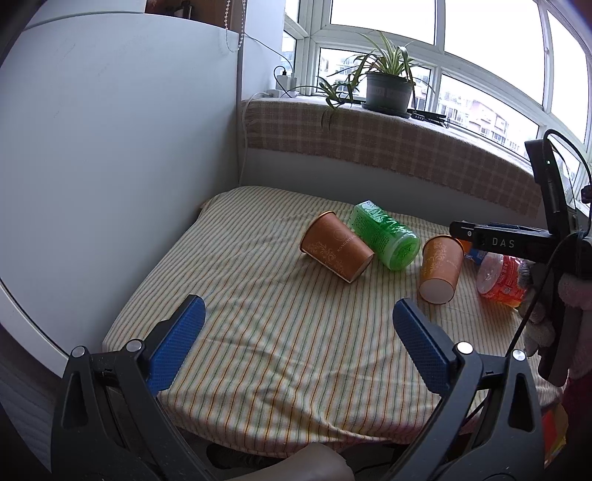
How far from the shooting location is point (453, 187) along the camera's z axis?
479mm

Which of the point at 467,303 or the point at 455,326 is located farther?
the point at 467,303

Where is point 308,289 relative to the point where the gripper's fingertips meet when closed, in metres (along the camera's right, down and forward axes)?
(0.015, 0.034, 0.152)

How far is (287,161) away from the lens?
0.57m

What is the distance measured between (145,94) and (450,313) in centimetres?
55.7

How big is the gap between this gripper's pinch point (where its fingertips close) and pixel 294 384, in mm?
120

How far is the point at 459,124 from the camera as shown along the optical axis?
95.1cm

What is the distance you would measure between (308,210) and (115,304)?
0.40 metres

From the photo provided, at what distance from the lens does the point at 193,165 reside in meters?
0.43

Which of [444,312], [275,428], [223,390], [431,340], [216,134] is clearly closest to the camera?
[431,340]

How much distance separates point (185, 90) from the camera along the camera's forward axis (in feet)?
1.07

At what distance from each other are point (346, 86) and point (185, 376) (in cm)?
55.7

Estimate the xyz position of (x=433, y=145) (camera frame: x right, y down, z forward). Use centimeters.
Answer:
(32.4, -21.3, 44.2)

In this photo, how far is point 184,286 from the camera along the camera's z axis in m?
0.27

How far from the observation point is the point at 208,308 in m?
0.24

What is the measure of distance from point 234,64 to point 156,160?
1.061 ft

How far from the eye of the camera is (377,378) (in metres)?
0.19

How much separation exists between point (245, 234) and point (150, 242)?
181 millimetres

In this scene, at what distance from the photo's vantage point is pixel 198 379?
17.5 centimetres

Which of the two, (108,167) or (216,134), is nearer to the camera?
(108,167)

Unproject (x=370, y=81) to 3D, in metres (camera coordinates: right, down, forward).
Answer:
(0.202, -0.422, 0.499)

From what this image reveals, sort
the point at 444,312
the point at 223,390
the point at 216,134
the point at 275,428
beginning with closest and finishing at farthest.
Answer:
the point at 275,428
the point at 223,390
the point at 444,312
the point at 216,134

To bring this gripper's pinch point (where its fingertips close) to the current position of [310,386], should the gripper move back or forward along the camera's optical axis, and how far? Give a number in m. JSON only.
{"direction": "forward", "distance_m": 0.054}

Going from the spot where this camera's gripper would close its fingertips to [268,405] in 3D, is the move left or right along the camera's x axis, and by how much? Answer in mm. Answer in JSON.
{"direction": "left", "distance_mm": 25}

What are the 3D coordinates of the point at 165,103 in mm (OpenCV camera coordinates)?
(-224, -225, 295)

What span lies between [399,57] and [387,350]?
667 mm

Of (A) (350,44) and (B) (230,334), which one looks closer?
(B) (230,334)
